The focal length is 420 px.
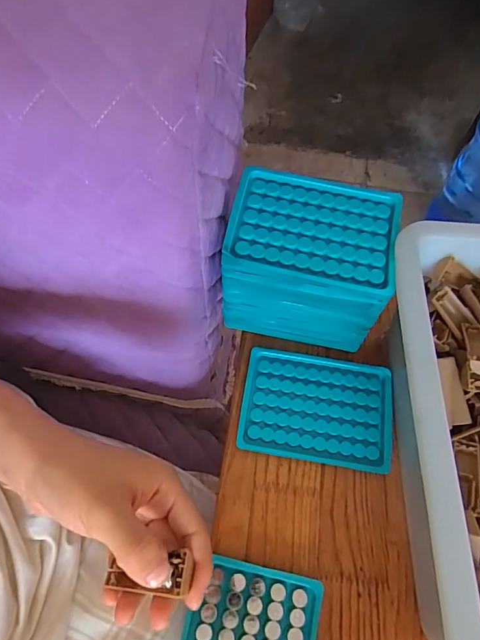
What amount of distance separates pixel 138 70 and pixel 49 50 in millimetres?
56

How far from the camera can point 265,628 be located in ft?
0.95

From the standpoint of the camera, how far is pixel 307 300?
334 millimetres

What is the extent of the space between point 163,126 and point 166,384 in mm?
287

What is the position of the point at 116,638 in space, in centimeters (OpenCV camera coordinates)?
(-9.2, 23.7, 30.6)

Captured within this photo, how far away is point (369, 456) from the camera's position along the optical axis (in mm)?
351

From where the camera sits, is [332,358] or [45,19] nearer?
[45,19]

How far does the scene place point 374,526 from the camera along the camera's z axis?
33.1cm

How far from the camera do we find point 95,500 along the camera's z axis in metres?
0.21

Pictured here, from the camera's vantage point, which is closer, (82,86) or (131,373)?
(82,86)

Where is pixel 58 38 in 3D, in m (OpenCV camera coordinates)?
(-0.099, -0.154, 0.232)

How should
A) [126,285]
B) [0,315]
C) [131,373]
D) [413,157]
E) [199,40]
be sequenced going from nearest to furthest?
[199,40], [126,285], [0,315], [131,373], [413,157]

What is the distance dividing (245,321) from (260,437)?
0.11m

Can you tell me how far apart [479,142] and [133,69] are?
3.123 ft

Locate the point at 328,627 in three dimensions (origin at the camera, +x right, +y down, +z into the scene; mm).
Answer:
(65, 226, 300)

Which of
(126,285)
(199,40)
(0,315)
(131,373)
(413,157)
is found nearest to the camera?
(199,40)

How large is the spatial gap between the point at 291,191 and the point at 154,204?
0.420 ft

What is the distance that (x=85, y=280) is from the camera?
32.4 cm

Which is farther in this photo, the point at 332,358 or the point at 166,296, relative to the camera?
the point at 332,358

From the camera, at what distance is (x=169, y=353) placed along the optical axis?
1.302 feet

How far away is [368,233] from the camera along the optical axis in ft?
1.06

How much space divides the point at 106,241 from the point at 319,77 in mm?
1283

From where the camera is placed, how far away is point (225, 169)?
1.075 ft
